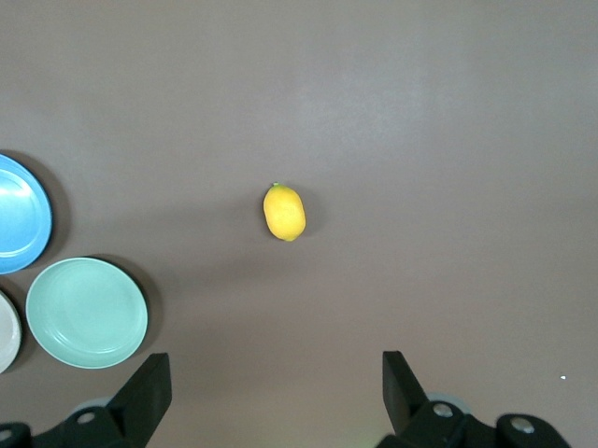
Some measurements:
My hand camera: how far up or down to the lemon from my aim?
Options: 1.8 inches down | 1.8 inches up
1.8 inches up
